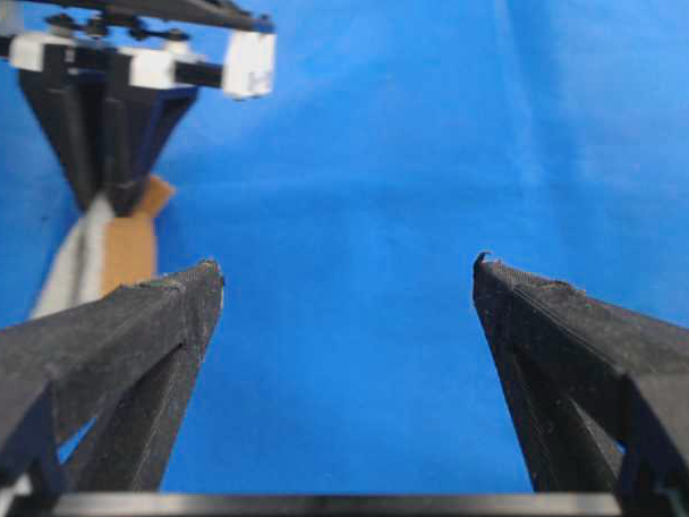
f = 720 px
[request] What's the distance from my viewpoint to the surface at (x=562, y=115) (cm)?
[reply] Approximately 40.2 cm.
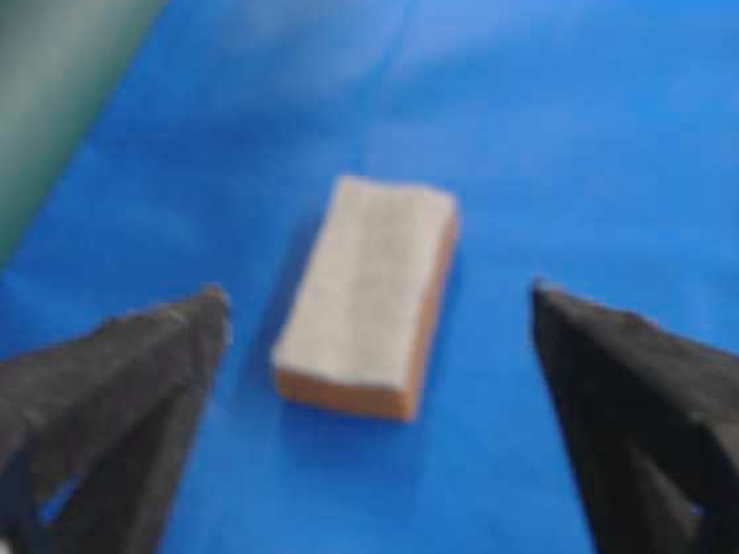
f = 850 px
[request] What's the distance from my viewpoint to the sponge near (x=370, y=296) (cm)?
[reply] Approximately 33.9 cm.
